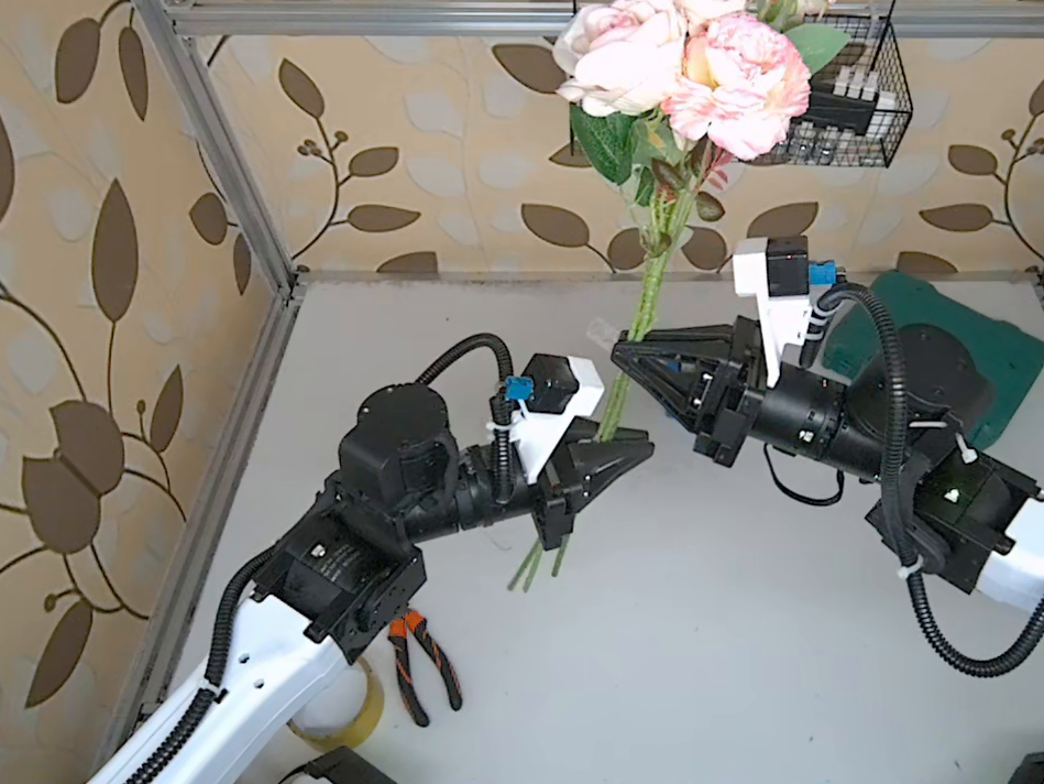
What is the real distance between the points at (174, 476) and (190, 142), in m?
0.427
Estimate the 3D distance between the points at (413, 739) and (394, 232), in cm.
70.3
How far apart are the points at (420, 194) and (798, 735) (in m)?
0.830
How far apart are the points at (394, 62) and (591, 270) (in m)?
0.420
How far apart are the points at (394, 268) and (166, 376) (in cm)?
36.6
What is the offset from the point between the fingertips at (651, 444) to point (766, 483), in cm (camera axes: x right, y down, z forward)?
8.3, 2.5, -3.4
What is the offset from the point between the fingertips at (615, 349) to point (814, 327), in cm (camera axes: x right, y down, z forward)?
13.0, -1.4, -3.8
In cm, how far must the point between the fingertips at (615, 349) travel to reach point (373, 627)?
23.8
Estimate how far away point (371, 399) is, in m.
0.516
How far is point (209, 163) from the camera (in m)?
1.073
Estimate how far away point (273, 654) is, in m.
0.470
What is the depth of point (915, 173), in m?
1.119
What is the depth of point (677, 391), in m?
0.576
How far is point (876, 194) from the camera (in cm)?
114.4
